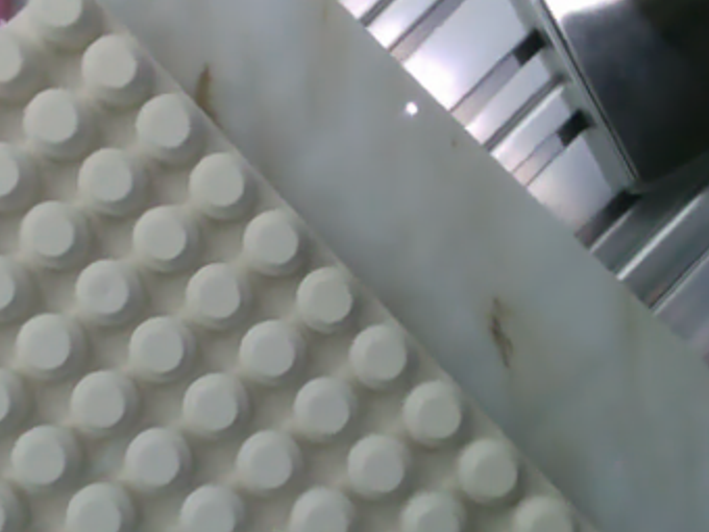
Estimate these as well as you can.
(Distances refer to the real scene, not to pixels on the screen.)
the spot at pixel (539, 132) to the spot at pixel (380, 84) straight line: 0.075 meters
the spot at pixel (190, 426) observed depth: 0.378 meters
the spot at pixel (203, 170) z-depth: 0.374 meters
